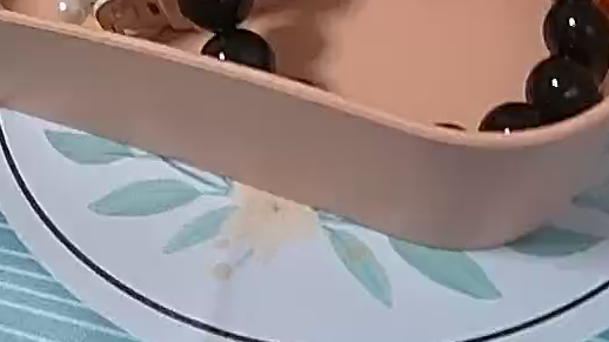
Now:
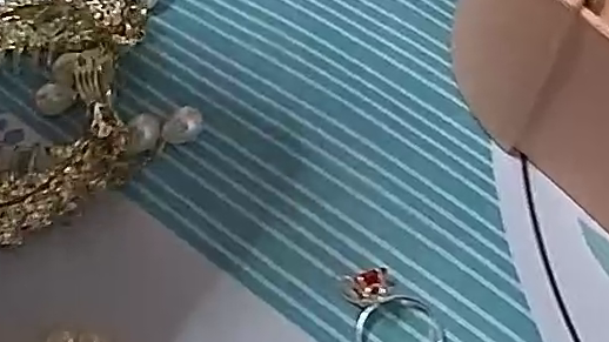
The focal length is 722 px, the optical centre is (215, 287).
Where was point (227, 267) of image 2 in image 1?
out of view
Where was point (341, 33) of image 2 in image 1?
out of view
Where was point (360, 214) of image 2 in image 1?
out of view
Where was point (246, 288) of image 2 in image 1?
out of view
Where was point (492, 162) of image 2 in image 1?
out of view
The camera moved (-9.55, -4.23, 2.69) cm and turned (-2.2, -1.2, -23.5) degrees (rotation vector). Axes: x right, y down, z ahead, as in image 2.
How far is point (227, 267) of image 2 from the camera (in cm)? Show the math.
Same point in image 1: out of view, so can't triangulate
Estimated depth ≈ 14.5 cm
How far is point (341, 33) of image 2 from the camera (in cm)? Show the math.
Same point in image 1: out of view, so can't triangulate
Estimated depth ≈ 16.1 cm
